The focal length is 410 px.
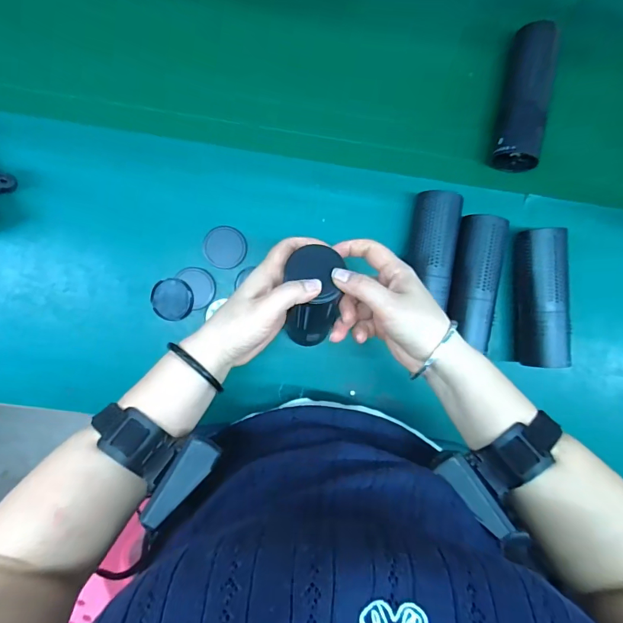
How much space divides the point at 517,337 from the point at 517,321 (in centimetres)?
1.9

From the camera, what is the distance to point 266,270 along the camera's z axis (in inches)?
13.82

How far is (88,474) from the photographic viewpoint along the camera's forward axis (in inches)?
11.19

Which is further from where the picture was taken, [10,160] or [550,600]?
[10,160]

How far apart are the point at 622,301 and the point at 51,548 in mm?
662

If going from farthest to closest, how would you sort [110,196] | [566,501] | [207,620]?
[110,196], [566,501], [207,620]

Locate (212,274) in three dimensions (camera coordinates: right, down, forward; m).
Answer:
(-0.121, -0.045, 0.504)

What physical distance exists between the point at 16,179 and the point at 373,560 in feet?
1.85

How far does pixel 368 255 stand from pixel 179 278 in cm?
24.9

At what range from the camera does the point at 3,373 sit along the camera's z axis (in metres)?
0.50

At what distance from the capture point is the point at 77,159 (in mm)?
549

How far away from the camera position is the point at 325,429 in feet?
1.21

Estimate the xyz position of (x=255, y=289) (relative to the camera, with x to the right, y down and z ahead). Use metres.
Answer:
(-0.046, -0.018, 0.340)

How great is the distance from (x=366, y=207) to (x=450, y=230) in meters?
0.12

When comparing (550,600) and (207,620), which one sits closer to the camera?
(207,620)

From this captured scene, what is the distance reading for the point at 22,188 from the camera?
0.51 m

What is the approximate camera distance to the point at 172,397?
331 millimetres

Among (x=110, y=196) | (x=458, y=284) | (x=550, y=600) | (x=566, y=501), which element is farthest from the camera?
(x=110, y=196)

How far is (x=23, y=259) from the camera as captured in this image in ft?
1.63

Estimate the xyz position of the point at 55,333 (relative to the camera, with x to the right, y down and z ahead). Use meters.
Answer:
(-0.308, 0.026, 0.498)

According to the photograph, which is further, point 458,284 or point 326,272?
point 458,284

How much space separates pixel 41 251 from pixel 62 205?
6.5cm

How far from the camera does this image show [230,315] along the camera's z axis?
0.34m
